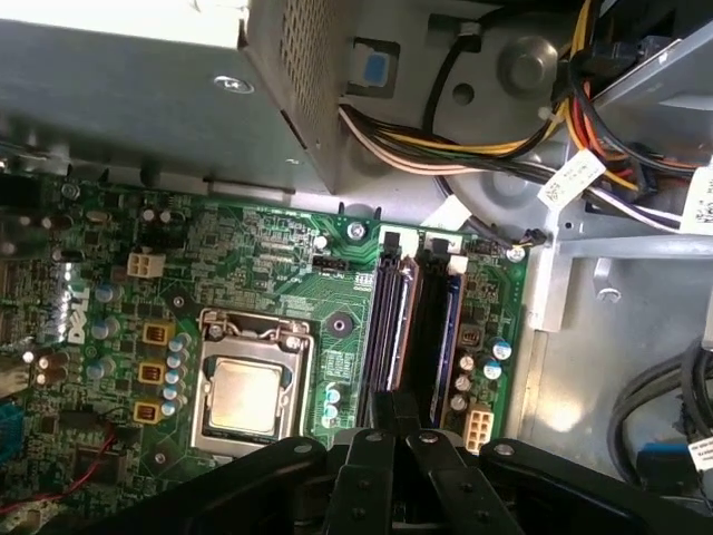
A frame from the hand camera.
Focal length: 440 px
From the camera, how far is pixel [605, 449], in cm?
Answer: around 21.9 cm
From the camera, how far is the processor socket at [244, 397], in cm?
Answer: around 19.9 cm
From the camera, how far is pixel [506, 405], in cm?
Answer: around 21.1 cm
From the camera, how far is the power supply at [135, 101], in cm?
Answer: around 8.9 cm
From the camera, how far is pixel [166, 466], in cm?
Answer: around 20.6 cm
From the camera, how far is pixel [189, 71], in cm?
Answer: around 6.7 cm
